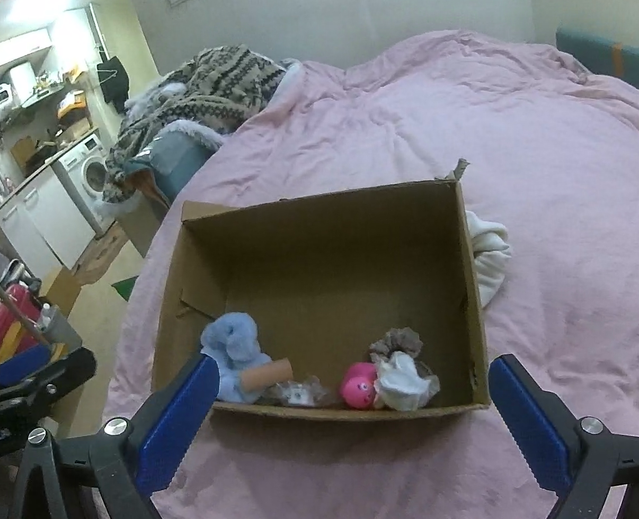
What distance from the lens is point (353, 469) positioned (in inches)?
9.30

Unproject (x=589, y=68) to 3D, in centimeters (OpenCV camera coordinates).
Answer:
(103.0, -77.8, 77.8)

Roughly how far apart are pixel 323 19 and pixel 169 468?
1.79m

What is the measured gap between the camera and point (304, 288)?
1.198 feet

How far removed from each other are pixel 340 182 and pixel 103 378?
4.312ft

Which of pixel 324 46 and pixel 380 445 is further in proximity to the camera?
pixel 324 46

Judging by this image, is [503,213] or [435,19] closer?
[503,213]

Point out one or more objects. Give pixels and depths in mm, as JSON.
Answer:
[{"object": "white cloth wad", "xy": [404, 383], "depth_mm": 197}, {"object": "blue plush", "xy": [234, 346], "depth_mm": 298}, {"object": "bed", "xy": [597, 242], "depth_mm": 305}, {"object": "open box", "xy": [470, 279], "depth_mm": 219}, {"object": "pink toy", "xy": [359, 385], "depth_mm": 253}, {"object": "cardboard tube", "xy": [266, 375], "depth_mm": 291}]

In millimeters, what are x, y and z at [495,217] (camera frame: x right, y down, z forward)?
(246, -61, 408)

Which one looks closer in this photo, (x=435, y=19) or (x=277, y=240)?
(x=277, y=240)

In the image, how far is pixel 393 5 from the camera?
1238 mm

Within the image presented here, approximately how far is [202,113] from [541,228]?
75.9cm

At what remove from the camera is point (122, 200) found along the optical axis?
2.738 ft

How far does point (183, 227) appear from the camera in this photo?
33.3cm

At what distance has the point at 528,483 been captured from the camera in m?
0.17

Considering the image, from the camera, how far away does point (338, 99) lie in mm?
1125

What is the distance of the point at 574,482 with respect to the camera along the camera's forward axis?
39 millimetres

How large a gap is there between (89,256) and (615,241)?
9.967 feet
